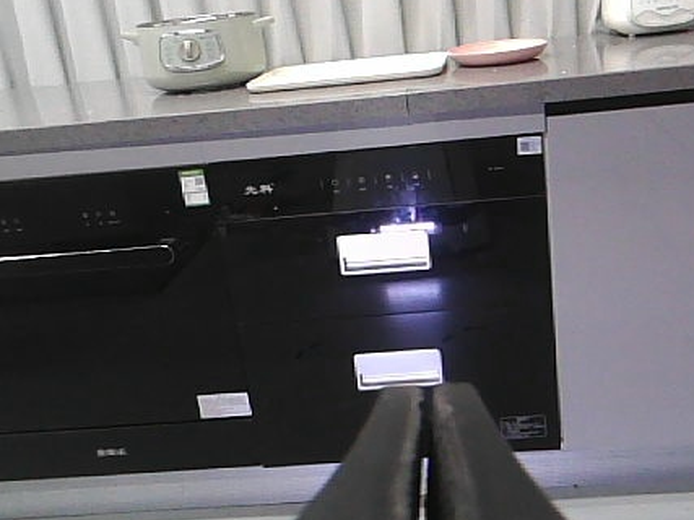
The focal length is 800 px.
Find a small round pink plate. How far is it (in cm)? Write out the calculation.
Location: (514, 49)
Endpoints: (451, 56), (543, 48)
Size in the image = √((543 - 451)² + (56 - 48)²) = 92 px
Real size ≈ 17.6 cm
Depth = focal length × real size / size in the image = 800 × 17.6 / 92 = 153.0 cm
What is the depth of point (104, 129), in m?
1.38
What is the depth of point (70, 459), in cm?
162.7
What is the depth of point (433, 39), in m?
1.93
